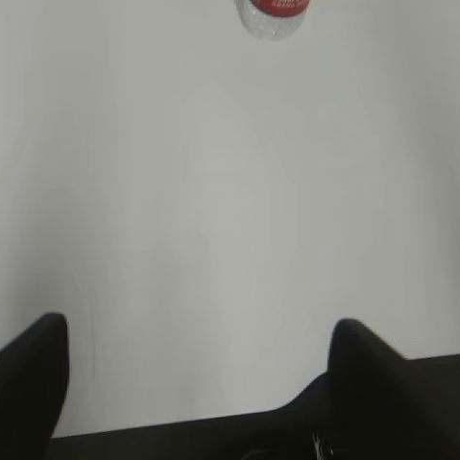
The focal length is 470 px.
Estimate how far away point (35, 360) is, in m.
0.092
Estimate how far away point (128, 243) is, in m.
0.401
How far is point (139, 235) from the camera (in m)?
0.405
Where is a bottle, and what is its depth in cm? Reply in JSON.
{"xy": [270, 18], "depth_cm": 47.3}
